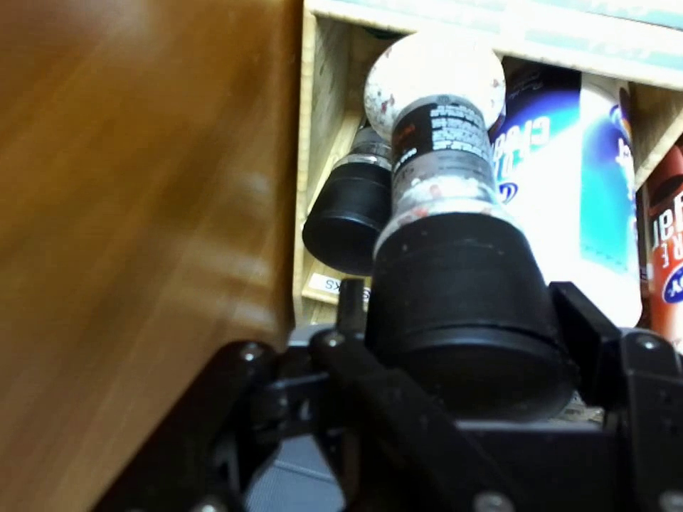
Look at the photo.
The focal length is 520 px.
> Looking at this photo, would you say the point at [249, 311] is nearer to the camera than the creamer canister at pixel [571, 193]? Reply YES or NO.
NO.
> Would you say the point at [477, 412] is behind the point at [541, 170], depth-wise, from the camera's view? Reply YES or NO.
NO.
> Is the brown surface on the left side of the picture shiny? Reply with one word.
Yes
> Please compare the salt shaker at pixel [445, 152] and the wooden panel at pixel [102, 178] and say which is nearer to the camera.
wooden panel
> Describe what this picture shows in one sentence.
A black gripper holds a clear grinder with a black cap over a pale wooden compartment of containers, beside a shiny brown wooden surface.
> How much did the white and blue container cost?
The photo can't show what the container cost.
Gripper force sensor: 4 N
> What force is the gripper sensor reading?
The gripper force sensor reads 4 N.
